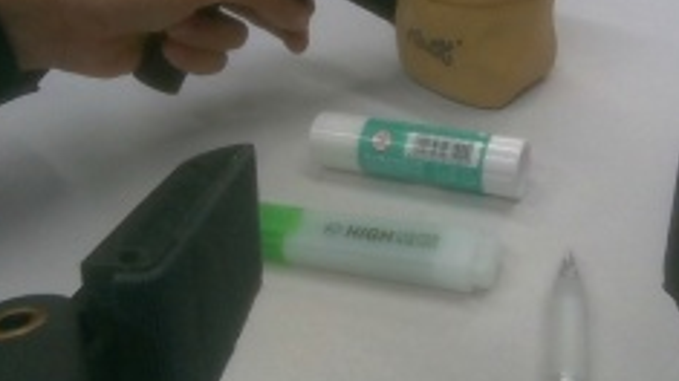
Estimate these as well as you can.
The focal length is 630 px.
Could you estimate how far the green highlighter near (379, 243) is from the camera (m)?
Around 0.235 m.
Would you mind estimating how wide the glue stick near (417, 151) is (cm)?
Around 2.5 cm.
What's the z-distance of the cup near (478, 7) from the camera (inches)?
Around 11.3 in.
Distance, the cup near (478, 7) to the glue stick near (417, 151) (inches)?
Around 2.9 in.
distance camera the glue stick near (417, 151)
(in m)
Around 0.266 m.
